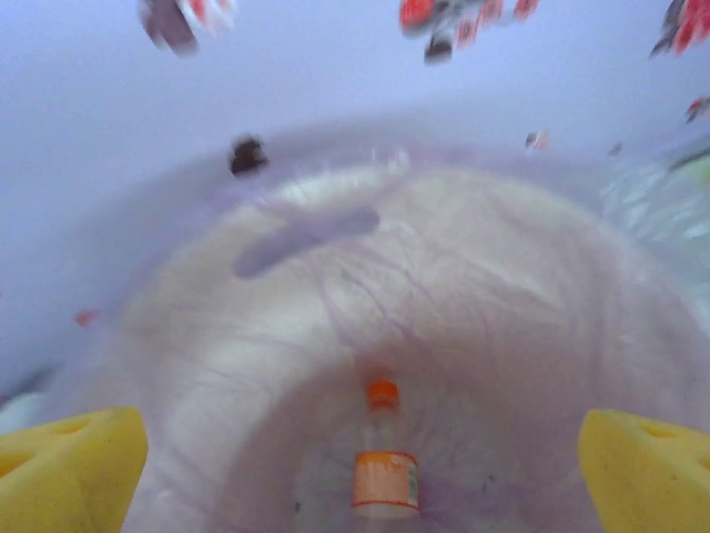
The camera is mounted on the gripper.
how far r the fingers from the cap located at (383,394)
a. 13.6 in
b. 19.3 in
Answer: a
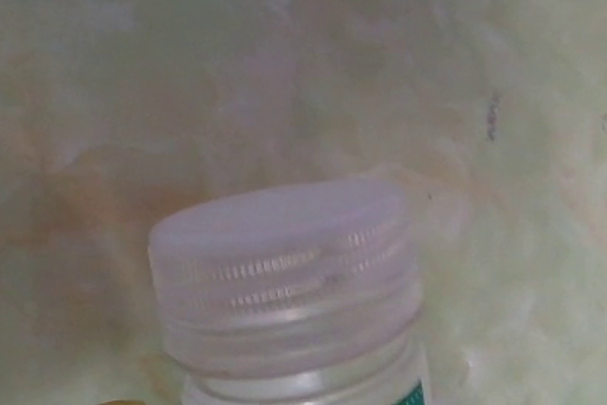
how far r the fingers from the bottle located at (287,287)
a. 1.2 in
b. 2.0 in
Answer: a
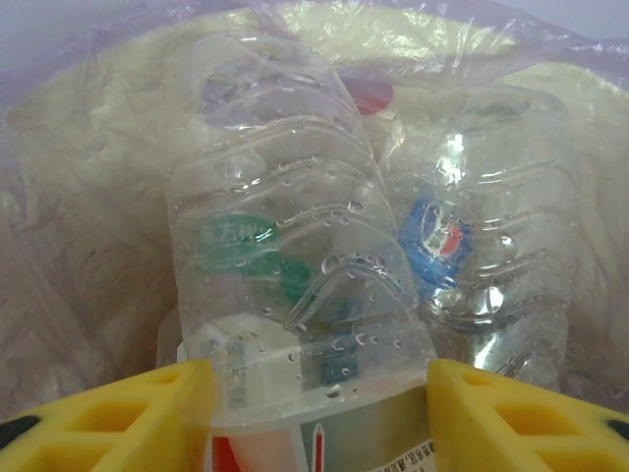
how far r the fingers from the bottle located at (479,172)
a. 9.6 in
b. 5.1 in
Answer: b
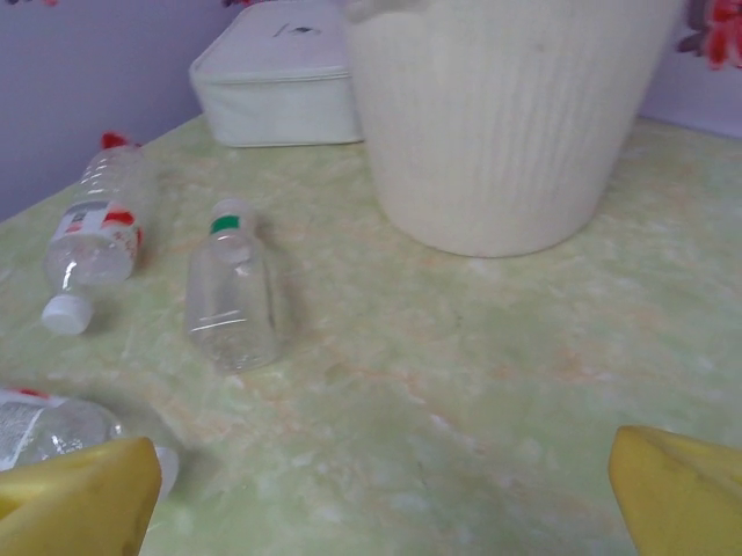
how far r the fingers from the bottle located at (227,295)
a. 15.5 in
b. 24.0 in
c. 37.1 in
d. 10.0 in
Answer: d
